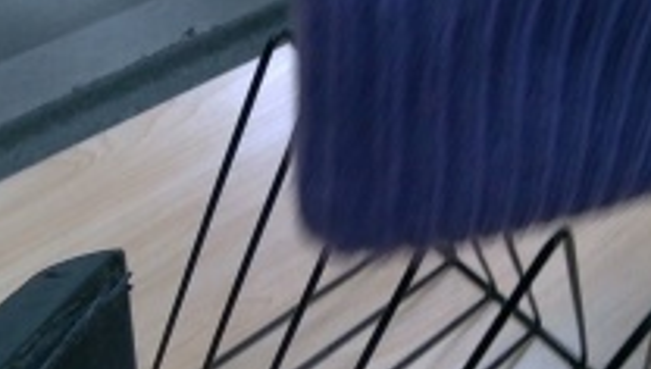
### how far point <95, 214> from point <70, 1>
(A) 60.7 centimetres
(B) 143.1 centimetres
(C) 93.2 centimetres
B

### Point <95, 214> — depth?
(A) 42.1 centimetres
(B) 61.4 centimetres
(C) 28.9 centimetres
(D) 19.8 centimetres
A

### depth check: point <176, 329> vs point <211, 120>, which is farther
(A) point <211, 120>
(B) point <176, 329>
A

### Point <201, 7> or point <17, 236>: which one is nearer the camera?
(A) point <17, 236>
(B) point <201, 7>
A

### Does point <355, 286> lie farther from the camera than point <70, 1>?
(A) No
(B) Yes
A

